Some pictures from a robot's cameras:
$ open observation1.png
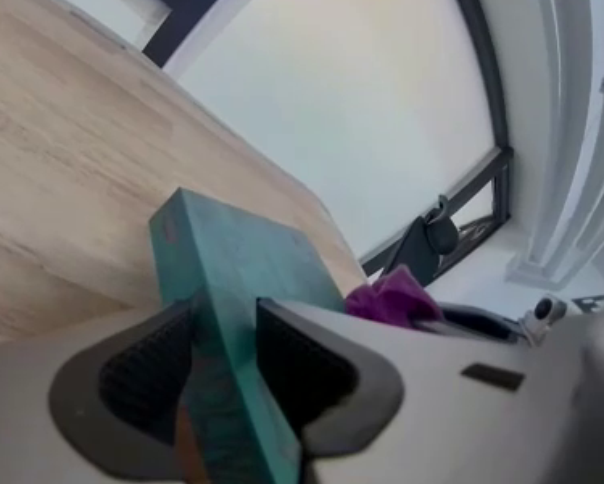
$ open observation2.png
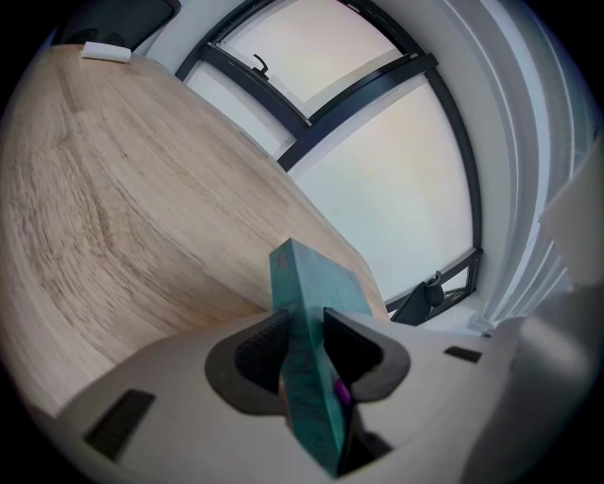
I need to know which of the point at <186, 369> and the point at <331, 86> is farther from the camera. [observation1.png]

point at <331, 86>

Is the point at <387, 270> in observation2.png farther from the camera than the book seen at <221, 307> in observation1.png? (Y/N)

Y

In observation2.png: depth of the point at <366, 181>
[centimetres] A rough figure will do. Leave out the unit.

74

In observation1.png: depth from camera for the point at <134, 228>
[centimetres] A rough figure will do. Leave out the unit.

12

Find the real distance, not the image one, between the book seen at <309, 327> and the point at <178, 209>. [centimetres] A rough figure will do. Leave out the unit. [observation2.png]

14

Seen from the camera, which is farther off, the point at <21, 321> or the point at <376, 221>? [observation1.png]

point at <376, 221>

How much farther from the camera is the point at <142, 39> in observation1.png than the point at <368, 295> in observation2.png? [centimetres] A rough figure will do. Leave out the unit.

7

